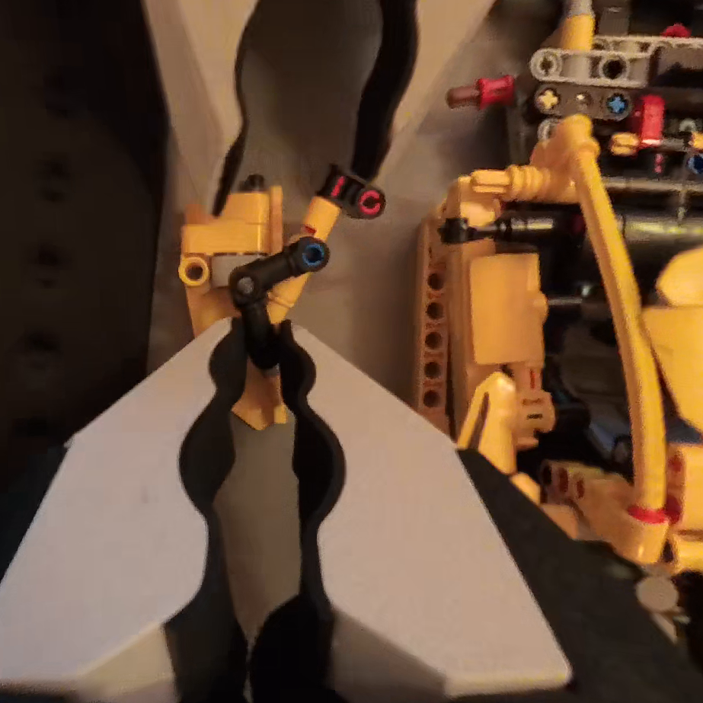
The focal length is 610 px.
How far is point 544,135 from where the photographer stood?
15.6 cm

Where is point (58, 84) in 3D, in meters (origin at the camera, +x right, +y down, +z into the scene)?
(-0.074, -0.066, 0.149)

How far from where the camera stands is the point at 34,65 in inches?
5.79

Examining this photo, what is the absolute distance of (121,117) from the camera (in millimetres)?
154

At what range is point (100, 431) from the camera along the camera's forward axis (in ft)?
0.31

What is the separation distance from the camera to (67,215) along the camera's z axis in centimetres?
14.8

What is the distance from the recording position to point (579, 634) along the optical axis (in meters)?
0.07

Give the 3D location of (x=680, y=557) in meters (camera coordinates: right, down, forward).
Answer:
(0.056, 0.037, 0.114)

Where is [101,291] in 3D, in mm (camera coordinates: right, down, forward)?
(-65, -15, 151)

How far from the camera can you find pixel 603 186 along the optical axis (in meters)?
0.14

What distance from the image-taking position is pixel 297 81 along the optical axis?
17.7 centimetres

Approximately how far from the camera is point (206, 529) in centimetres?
7.8
